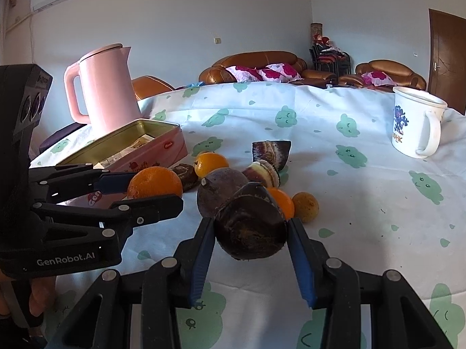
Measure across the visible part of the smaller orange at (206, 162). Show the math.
Physical size ≈ 3.6 cm
Edges: (194, 168), (223, 156)
Apparent size = √((223 - 194)² + (168 - 156)²) = 31 px
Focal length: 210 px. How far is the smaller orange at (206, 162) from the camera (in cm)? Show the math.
Distance from the camera = focal length × physical size / apparent size = 210 × 3.6 / 31 = 24.4 cm
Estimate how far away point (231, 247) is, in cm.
11.0
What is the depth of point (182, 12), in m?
2.083
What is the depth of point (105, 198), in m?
0.208
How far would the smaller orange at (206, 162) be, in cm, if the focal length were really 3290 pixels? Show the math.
Distance from the camera = focal length × physical size / apparent size = 3290 × 3.6 / 31 = 382.1 cm
